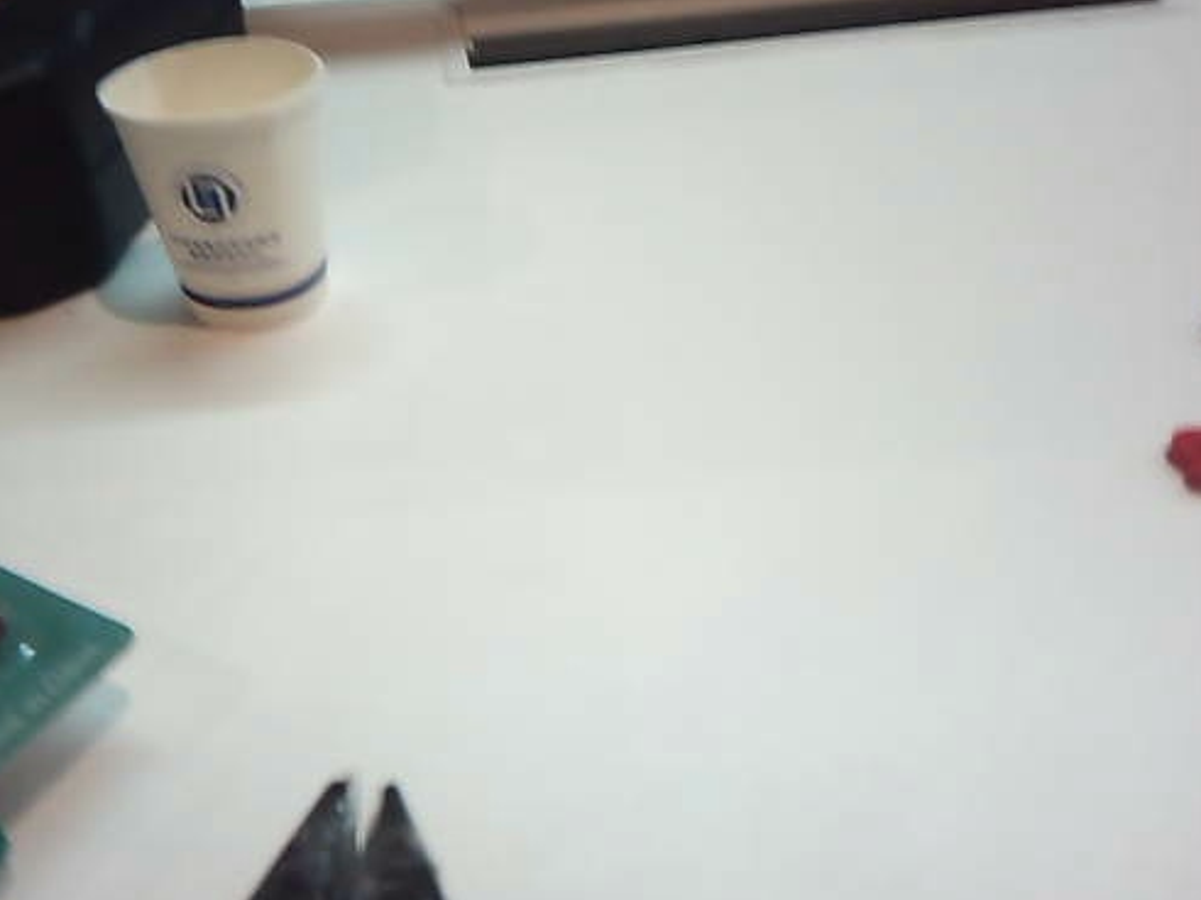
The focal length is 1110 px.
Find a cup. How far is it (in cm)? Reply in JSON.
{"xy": [265, 258], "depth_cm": 38.3}
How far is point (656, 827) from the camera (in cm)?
23.4
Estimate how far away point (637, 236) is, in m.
0.439
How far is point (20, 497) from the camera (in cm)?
33.8
